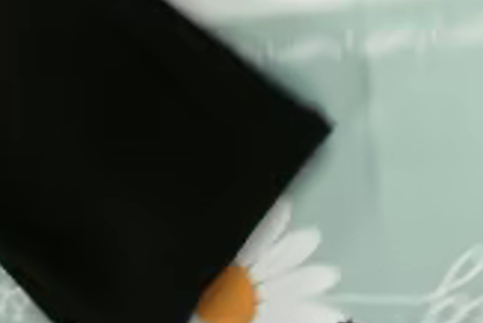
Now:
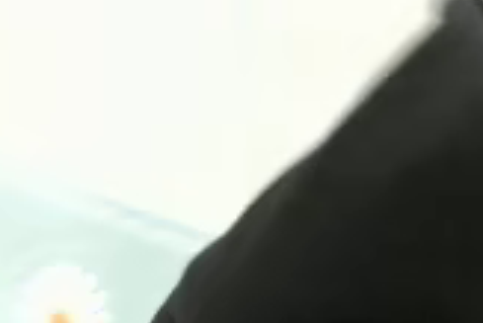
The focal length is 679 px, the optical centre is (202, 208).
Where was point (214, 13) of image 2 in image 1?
out of view
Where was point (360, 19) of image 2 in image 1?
out of view
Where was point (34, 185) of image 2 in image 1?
out of view
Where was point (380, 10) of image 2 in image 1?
out of view
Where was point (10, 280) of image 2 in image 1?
out of view
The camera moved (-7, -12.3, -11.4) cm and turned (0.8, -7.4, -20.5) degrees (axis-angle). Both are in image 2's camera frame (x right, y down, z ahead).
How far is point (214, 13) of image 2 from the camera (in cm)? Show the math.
In image 1: out of view, so can't triangulate
Estimated depth ~ 51.7 cm
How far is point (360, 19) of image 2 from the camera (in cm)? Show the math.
In image 1: out of view, so can't triangulate
Estimated depth ~ 44.1 cm
